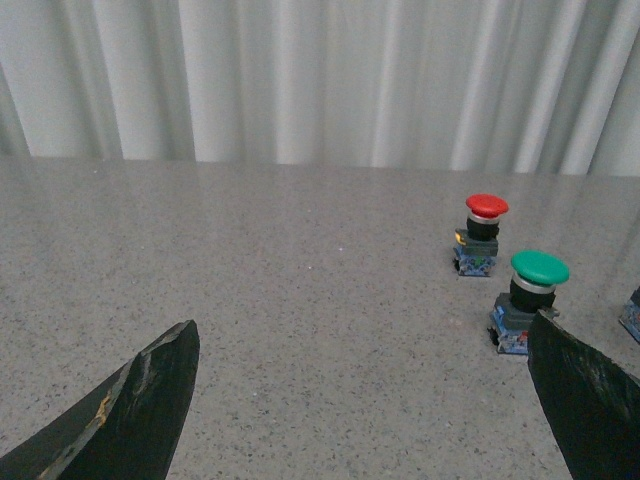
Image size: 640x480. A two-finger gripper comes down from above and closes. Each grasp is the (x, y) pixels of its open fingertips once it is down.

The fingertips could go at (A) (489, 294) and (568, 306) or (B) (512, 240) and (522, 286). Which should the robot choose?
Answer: A

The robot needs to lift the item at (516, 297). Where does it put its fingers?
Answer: [[487, 284], [573, 312]]

